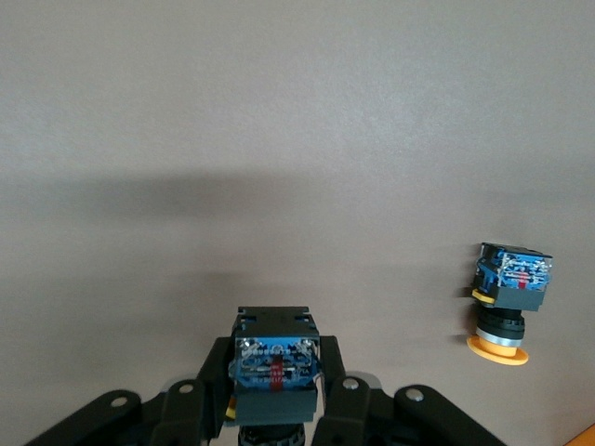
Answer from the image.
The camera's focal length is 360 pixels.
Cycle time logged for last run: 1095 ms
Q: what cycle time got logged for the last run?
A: The last run's cycle time was logged as 1095 ms.
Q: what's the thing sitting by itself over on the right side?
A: It looks like a push-button switch with a blue see-through body and a yellow end.
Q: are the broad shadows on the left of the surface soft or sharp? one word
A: Soft
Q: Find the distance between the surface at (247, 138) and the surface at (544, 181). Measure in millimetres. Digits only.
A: 201
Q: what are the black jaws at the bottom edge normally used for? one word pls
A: Gripping
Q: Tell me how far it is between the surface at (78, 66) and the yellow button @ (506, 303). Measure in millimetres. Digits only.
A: 306
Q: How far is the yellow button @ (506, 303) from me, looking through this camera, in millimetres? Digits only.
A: 228
